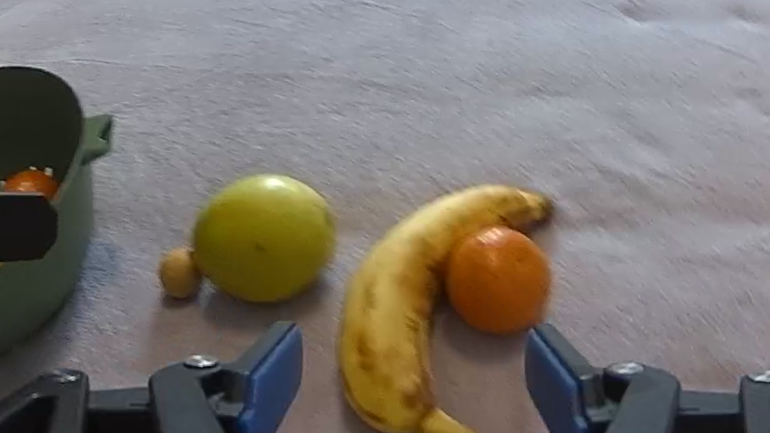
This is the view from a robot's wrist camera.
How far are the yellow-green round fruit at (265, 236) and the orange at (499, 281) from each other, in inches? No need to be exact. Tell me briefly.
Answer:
About 4 in.
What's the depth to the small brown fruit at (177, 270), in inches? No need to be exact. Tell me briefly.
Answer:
Estimated at 12 in.
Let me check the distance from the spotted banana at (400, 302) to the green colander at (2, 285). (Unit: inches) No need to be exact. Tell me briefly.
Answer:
7 in or so.
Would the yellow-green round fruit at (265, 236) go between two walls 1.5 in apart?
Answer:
Nope
